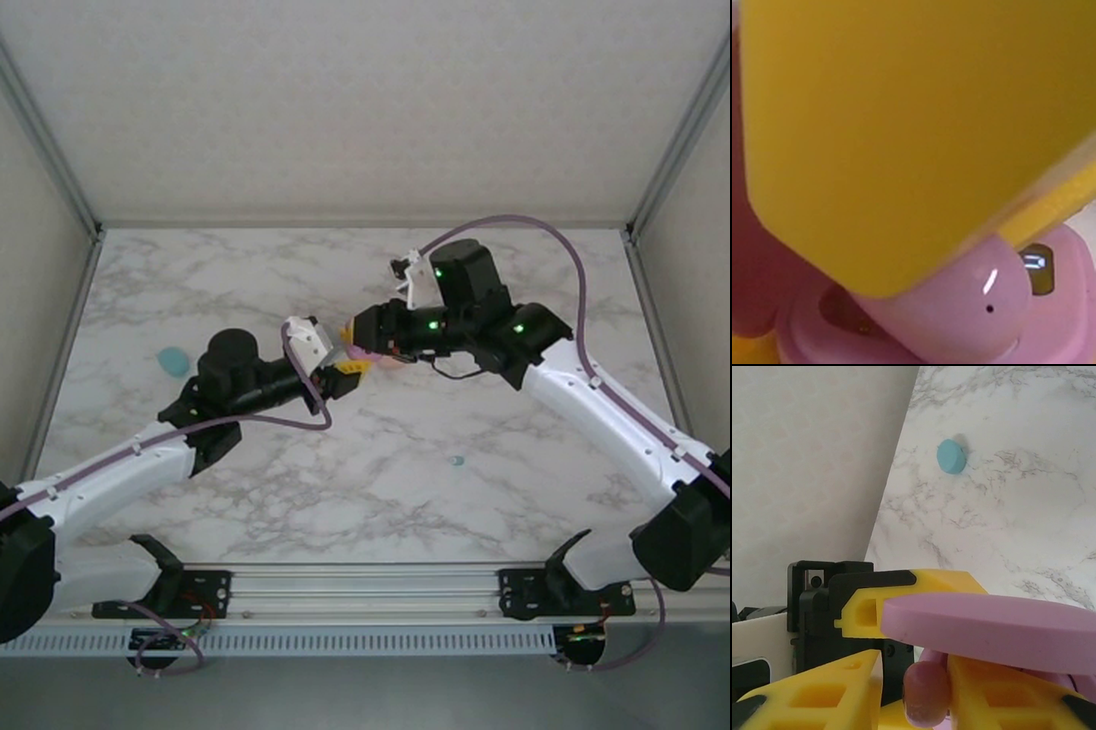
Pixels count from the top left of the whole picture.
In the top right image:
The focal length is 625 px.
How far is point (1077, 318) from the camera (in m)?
0.07
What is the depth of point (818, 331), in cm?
6.8
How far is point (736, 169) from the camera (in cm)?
8.0
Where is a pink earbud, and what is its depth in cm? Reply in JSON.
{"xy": [960, 302], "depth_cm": 5.7}
